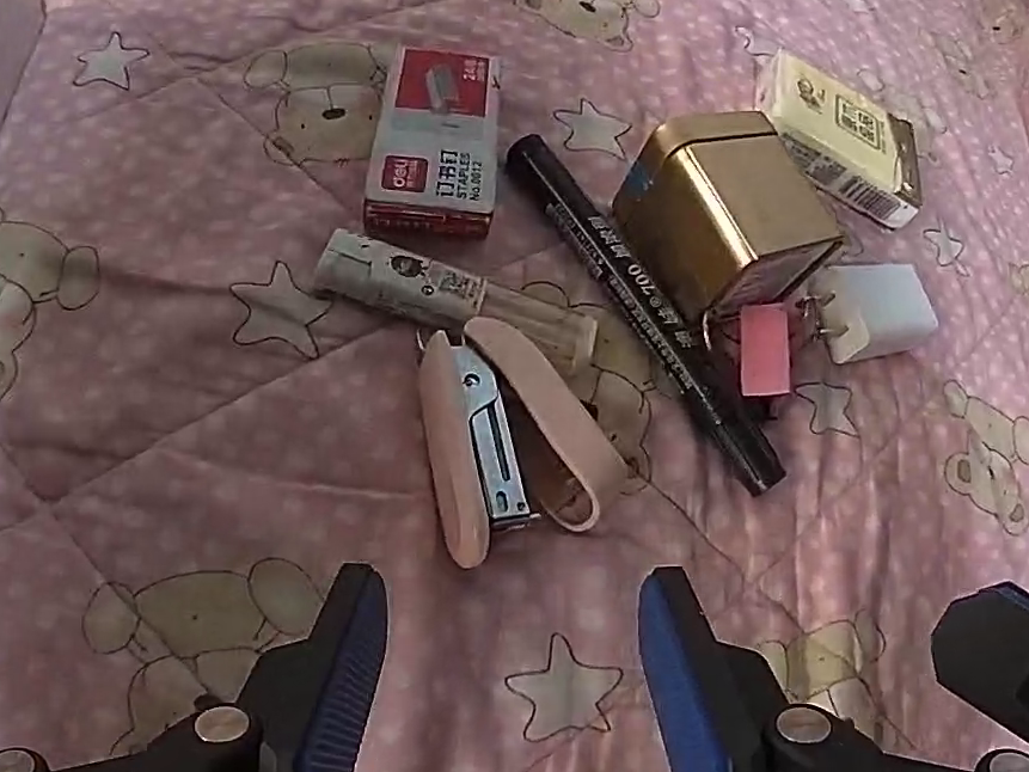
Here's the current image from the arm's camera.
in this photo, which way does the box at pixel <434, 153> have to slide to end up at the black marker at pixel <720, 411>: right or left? Right
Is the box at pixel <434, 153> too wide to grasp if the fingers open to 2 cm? Yes
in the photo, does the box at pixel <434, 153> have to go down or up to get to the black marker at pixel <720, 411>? Down
